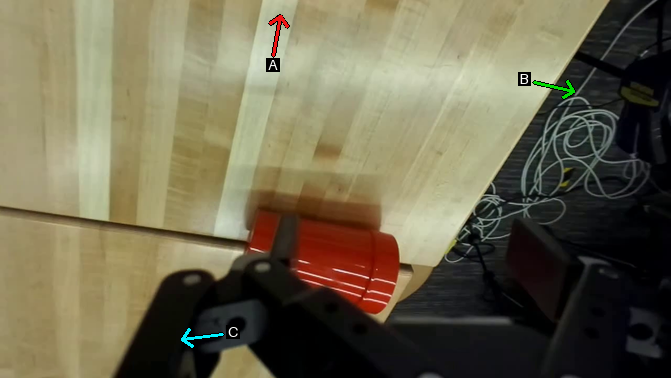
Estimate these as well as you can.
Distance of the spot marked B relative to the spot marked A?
~1676 mm.
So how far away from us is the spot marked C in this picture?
~87 mm.
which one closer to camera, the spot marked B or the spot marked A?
The spot marked A.
